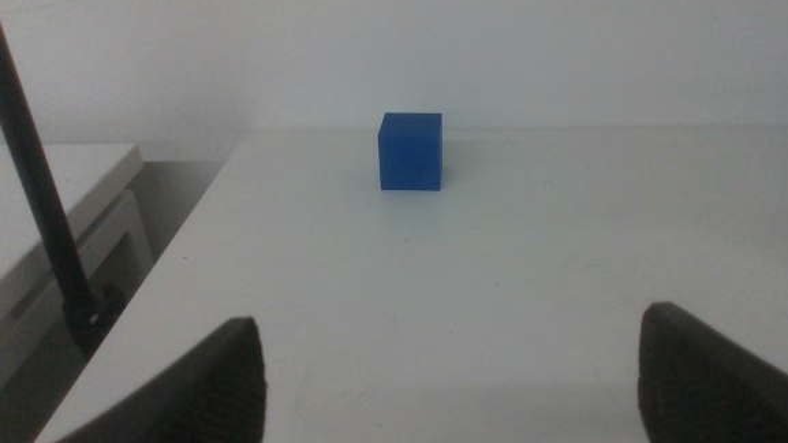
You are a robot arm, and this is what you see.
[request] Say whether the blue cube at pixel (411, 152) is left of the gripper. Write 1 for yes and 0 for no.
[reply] 1
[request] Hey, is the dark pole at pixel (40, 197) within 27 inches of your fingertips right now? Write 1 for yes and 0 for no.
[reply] 1
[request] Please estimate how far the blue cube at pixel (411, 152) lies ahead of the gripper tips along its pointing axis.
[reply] Approximately 39.1 centimetres
